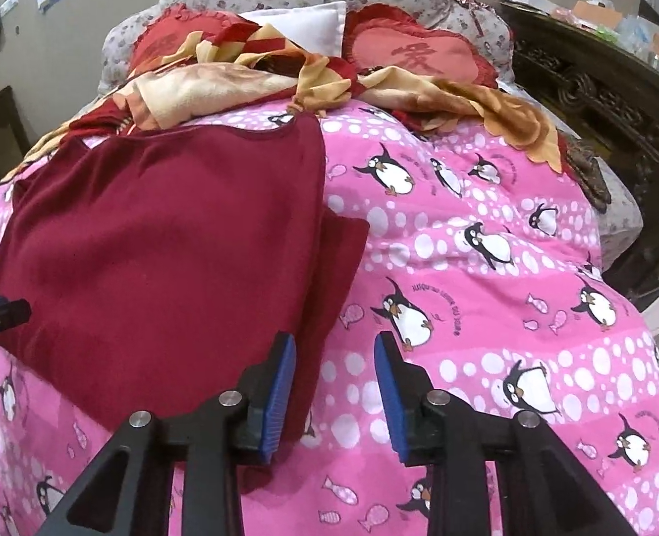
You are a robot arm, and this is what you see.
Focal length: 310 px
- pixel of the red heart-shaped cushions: 410,53
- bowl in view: no
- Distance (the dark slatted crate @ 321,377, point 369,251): no dark slatted crate visible
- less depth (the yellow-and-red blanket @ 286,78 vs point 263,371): point 263,371
